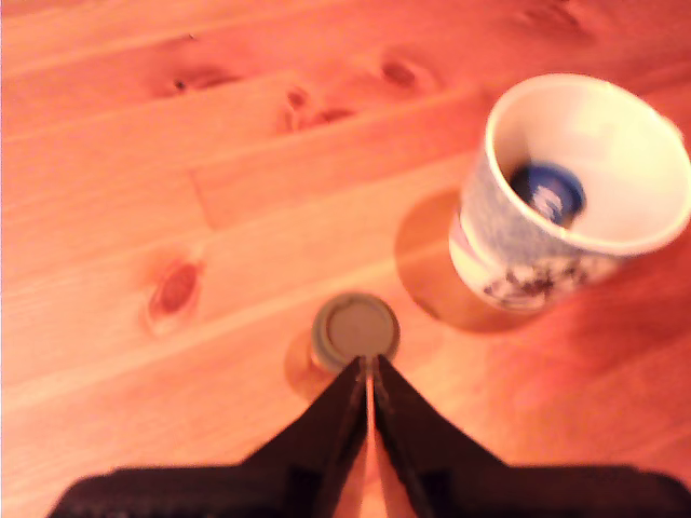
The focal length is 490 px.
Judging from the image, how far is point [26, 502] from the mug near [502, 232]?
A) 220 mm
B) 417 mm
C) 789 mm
A)
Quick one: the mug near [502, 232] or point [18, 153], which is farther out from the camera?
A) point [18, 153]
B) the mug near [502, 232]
A)
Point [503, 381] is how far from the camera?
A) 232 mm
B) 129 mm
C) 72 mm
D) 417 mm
A)
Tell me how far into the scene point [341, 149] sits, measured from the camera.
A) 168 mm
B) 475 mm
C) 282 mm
C)
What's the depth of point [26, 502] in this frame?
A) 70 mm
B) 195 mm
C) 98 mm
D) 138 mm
B)
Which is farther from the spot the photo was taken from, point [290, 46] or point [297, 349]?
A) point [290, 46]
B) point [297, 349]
A)
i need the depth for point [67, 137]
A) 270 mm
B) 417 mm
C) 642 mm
A)
